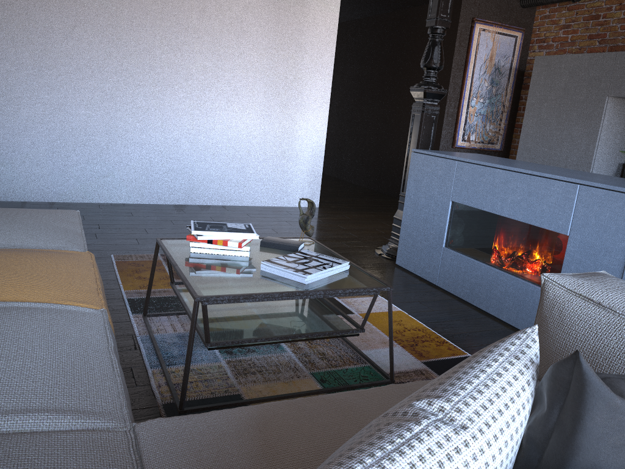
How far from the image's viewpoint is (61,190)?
4820 mm

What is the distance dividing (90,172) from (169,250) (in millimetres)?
3060

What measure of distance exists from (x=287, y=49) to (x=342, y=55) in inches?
136

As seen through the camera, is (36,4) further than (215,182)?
No

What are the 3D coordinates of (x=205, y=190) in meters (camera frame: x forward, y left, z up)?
(5.36, 1.06, 0.47)

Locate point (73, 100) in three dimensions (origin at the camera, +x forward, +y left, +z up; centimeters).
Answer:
(468, 207, 119)

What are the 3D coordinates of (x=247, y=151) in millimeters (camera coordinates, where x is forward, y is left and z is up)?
(5444, 654, 867)

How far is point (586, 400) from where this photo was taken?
25.2 inches

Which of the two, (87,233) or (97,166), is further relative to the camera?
(97,166)

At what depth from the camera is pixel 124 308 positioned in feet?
8.67

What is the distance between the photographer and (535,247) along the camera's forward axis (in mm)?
2792

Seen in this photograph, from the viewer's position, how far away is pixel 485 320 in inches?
118

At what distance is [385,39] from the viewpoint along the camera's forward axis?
24.4ft

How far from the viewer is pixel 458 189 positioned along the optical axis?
329 cm

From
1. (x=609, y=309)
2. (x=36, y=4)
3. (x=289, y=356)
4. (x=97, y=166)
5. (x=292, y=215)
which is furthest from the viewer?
(x=292, y=215)

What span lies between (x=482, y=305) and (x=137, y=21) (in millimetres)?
3752

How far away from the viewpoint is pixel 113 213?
4618mm

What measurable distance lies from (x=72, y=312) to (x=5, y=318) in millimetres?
198

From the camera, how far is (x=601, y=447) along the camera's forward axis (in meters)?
0.65

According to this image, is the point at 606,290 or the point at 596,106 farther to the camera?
the point at 596,106

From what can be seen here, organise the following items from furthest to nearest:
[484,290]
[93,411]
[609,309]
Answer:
[484,290] → [609,309] → [93,411]

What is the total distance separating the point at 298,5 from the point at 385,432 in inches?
209

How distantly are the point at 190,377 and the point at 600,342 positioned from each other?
54.7 inches
